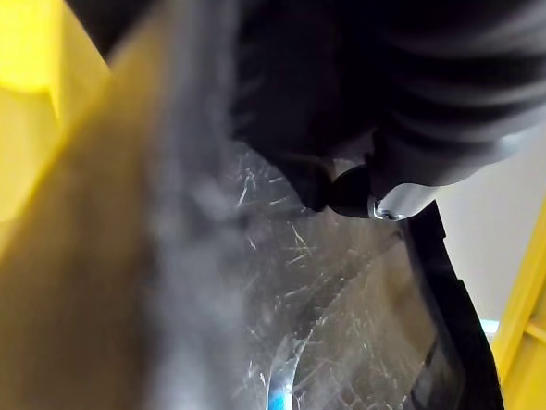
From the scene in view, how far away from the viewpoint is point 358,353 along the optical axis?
0.102 m

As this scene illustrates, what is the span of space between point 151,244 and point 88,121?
41 mm

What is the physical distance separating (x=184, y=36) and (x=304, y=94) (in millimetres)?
33

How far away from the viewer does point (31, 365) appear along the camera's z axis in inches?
2.45

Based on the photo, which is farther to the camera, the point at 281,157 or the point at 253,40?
the point at 281,157

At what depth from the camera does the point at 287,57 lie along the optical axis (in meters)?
0.069

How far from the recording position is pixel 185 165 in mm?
85

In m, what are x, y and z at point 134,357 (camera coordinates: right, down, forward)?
(-0.032, 0.035, 0.064)

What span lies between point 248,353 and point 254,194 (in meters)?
0.050

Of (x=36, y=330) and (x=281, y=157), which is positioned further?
(x=281, y=157)

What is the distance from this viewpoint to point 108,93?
0.077 m

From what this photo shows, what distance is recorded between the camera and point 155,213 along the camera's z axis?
0.257ft

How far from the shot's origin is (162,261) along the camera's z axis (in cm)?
7.5

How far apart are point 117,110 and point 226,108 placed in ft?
0.146

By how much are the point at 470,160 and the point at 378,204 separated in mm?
29

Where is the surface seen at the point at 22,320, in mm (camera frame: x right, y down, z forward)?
(-60, 28, 66)

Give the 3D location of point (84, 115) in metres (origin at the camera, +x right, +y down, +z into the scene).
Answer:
(-0.056, -0.026, 0.085)

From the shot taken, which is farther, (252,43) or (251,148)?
(251,148)

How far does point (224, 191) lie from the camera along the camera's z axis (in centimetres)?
9.0

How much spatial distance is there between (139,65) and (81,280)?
0.180 feet

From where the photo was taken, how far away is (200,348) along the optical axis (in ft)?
0.237
